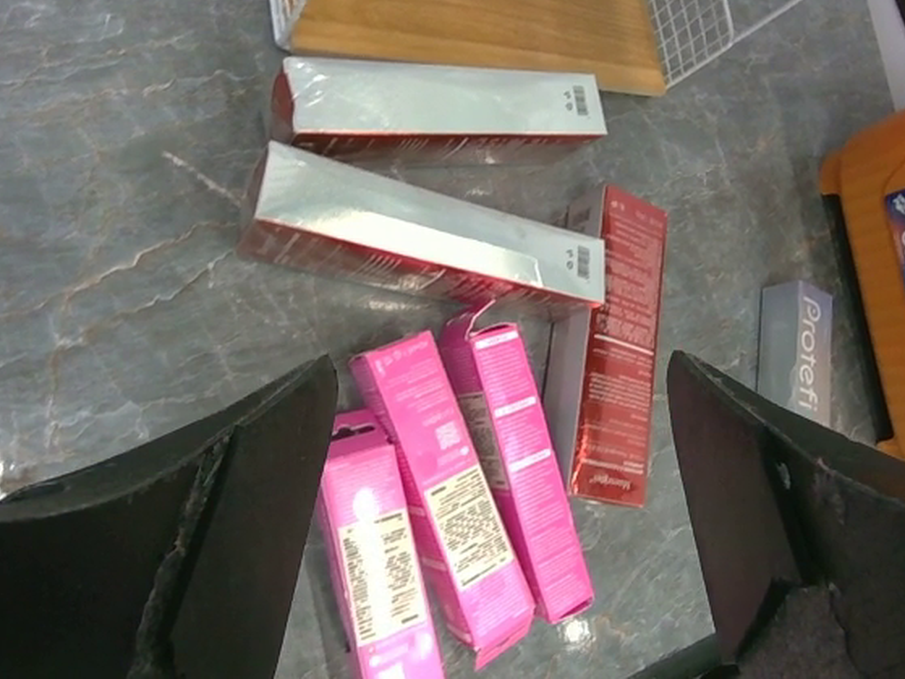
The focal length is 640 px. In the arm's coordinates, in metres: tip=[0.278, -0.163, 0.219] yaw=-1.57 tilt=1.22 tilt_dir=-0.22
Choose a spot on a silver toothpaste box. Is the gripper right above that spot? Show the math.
Silver toothpaste box: at (795, 307)
Spot straight below the gripper: (295, 426)
Gap right in the image ≈ 0.368 m
Gap up in the image ≈ 0.103 m
Image right, in the arm's axes = (cos(yaw), sin(yaw)) = (cos(-1.57), sin(-1.57)) = (0.001, -1.000)
Image up, in the arm's axes = (-sin(yaw), cos(yaw)) = (1.000, 0.001)
Move = gap right · image right + gap up · image up = 0.368 · (0.001, -1.000) + 0.103 · (1.000, 0.001) = (0.103, -0.368) m
New position = tip + move = (0.278, -0.163) + (0.103, -0.368) = (0.381, -0.531) m
Distance to move = √(0.103² + (-0.368)²) = 0.382 m
Lined up (within 0.02 m)? 0.382 ≥ 0.02, so no
